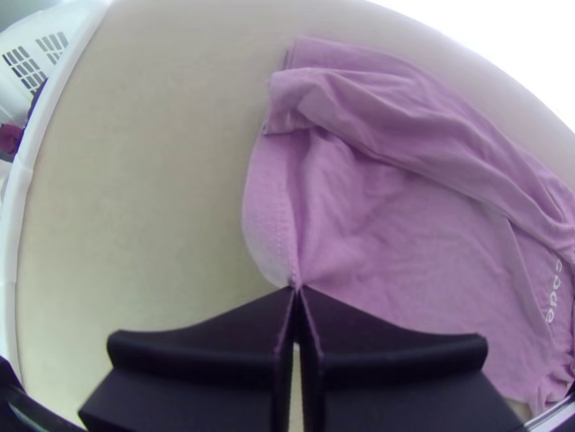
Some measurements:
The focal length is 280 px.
Work out how far the surface at (326, 233) is from the camera's viewpoint. (Unit: cm) Answer in a sentence.
In camera coordinates, the surface at (326, 233) has a depth of 17.0 cm.
Which of the surface at (513, 164) and the surface at (99, 250) is the camera farther from? Answer in a sentence.
Of the surface at (513, 164) and the surface at (99, 250), the more remote from the camera is the surface at (513, 164).
please estimate depth for the surface at (444, 160)
(Unit: cm) Answer in a sentence.
The surface at (444, 160) lies at roughly 18.6 cm from the camera.
Range to the surface at (319, 222)? (Unit: cm) Answer in a sentence.
By my estimate, the surface at (319, 222) is 16.7 cm from the camera.
